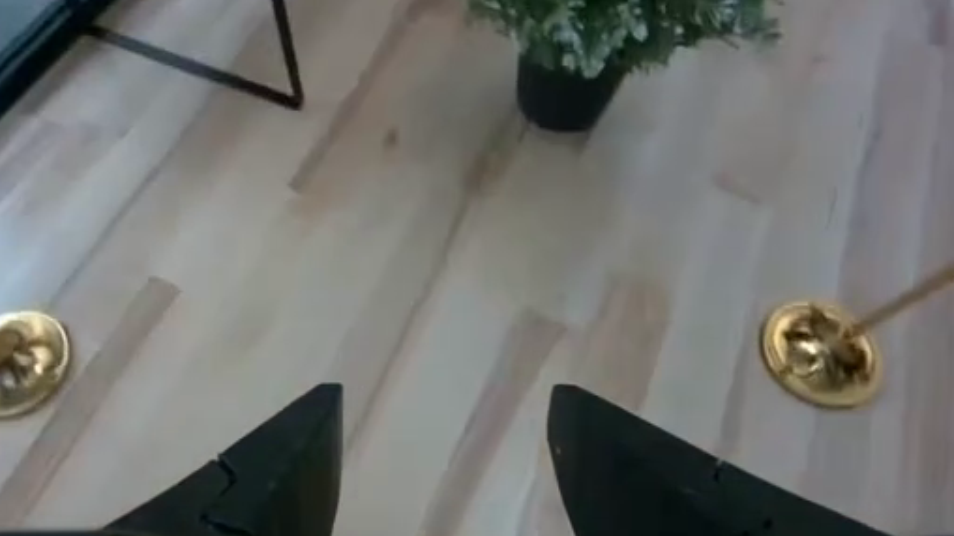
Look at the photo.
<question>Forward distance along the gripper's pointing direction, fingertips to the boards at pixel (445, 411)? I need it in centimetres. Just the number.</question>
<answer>21.0</answer>
